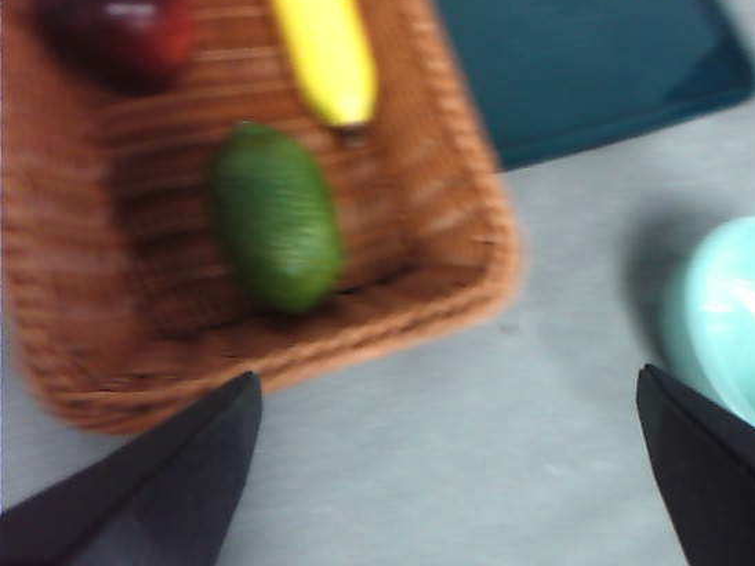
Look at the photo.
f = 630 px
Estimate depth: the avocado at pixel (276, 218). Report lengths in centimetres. 25.9 cm
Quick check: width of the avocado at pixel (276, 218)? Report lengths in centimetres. 5.1 cm
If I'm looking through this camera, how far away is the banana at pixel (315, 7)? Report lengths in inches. 11.9 in
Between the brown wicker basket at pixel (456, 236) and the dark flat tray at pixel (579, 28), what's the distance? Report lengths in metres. 0.186 m
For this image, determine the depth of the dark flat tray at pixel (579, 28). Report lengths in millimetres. 405 mm
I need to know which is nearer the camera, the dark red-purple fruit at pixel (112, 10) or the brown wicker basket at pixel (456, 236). the dark red-purple fruit
